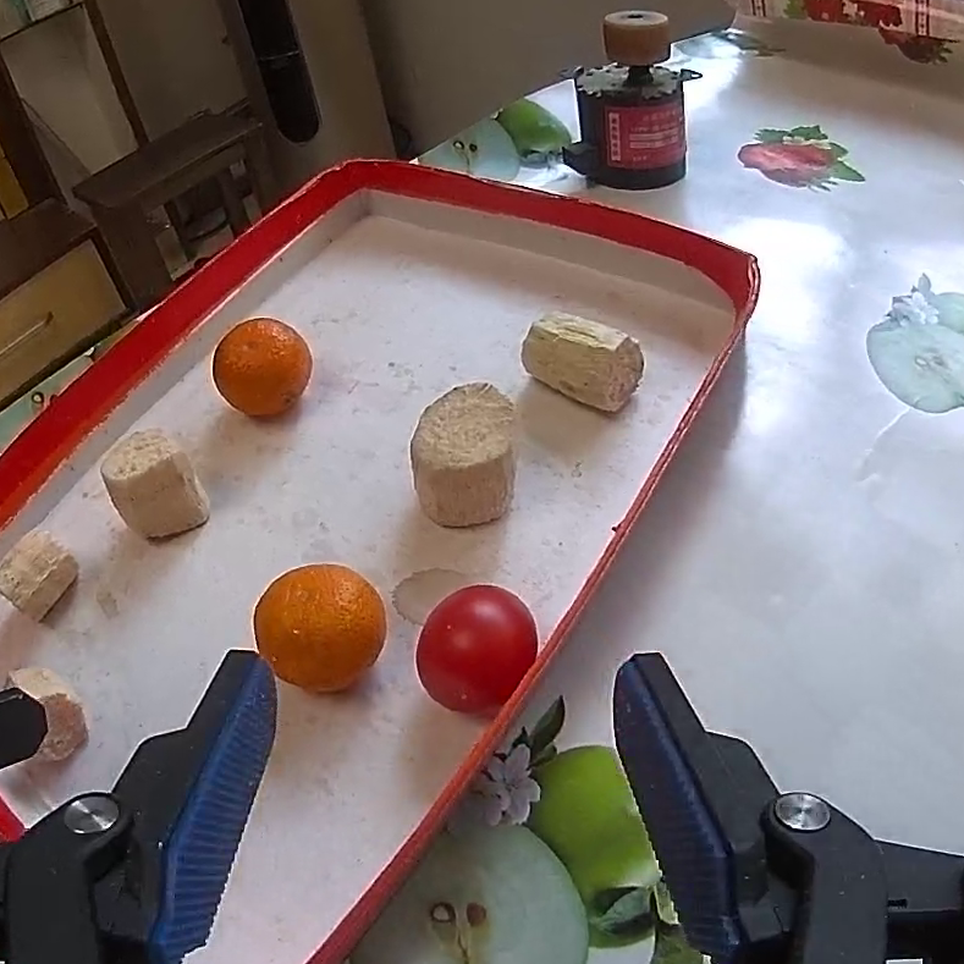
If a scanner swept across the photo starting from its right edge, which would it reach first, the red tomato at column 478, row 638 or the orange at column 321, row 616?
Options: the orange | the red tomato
the red tomato
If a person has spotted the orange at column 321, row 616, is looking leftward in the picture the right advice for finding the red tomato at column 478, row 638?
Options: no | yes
no
